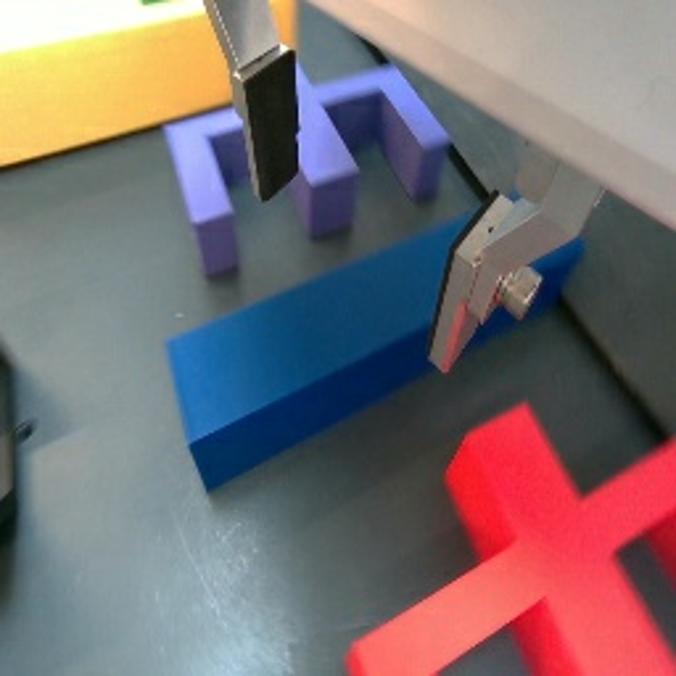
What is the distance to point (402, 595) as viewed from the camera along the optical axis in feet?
0.533

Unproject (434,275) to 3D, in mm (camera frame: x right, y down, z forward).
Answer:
(48, -21, 190)

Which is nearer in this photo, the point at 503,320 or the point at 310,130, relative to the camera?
the point at 503,320

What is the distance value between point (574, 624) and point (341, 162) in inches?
7.52

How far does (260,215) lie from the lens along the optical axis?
0.254 m

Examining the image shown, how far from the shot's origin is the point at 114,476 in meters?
0.176

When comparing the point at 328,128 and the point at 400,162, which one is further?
the point at 400,162

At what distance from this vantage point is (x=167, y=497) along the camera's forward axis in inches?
6.83

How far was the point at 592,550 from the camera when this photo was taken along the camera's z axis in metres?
0.145

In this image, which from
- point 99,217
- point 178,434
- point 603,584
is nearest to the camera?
point 603,584

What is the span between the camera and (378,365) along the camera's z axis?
0.178m

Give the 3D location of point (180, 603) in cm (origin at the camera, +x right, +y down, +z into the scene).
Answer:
(-5.7, 7.6, 15.6)

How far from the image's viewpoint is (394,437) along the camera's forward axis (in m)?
0.193

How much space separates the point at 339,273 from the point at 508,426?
0.086m

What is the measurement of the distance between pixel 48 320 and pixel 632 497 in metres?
0.270

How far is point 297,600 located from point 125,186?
213 mm

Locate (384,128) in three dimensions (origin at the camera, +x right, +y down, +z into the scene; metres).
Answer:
(0.036, -0.107, 0.279)

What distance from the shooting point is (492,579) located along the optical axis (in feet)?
0.453

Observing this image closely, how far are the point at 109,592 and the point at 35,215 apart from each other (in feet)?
0.586

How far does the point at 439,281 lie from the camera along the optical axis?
0.620 feet

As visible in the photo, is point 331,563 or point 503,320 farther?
point 503,320

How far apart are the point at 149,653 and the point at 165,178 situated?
20.4 cm

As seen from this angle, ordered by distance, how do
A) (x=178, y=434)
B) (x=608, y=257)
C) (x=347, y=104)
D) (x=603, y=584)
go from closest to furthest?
1. (x=603, y=584)
2. (x=178, y=434)
3. (x=608, y=257)
4. (x=347, y=104)
